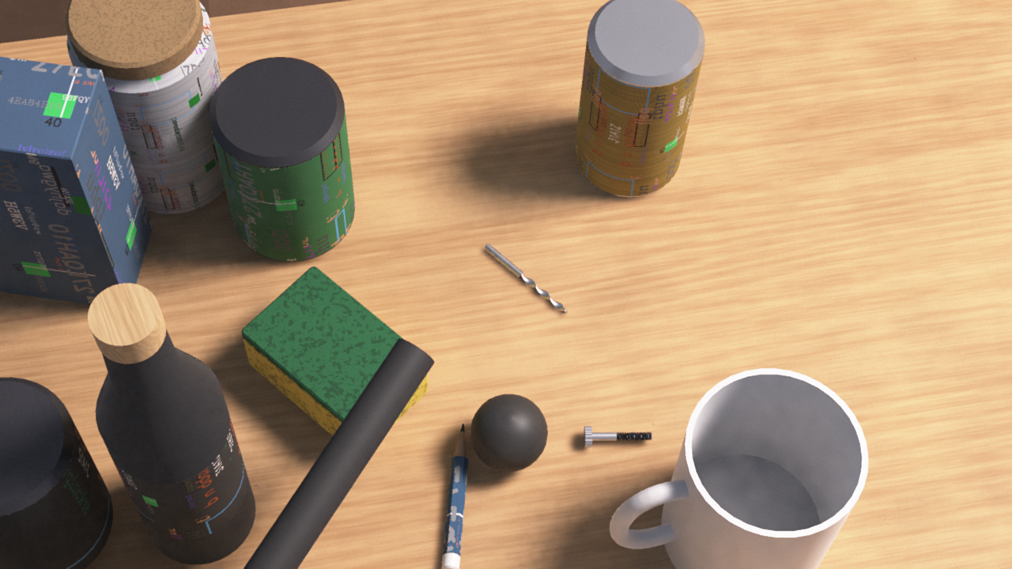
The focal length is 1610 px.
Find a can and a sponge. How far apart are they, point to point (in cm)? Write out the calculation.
Can: pixel (637, 94), depth: about 88.9 cm
Sponge: pixel (320, 348), depth: about 88.5 cm
Offset in the image plane: about 22.4 cm
Depth offset = 88.9 - 88.5 = 0.4 cm
Total distance = sqrt(offset in the image plane^2 + depth offset^2) = sqrt(22.4^2 + 0.4^2) = 22.4 cm
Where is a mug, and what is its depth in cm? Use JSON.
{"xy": [758, 476], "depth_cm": 89.4}
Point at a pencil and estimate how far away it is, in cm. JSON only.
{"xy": [455, 505], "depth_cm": 87.6}
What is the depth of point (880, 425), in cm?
91.6
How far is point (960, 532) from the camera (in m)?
0.886
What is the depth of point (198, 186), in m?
0.949
